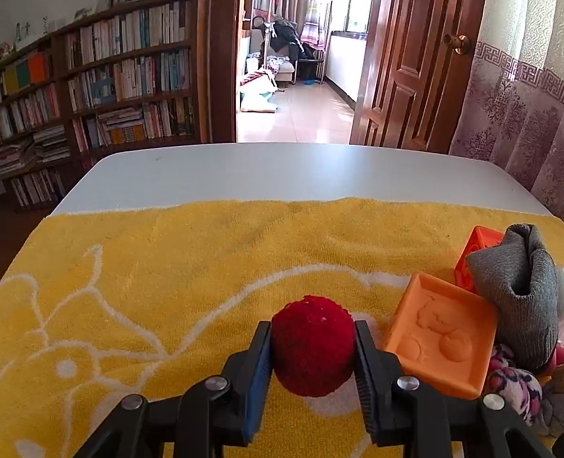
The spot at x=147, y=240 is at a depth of 9.7 in.
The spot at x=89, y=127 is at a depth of 50.5 in.
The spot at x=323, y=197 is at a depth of 12.5 in.
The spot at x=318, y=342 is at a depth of 3.8 in.
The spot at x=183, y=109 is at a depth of 51.6 in.
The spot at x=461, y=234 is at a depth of 10.6 in.
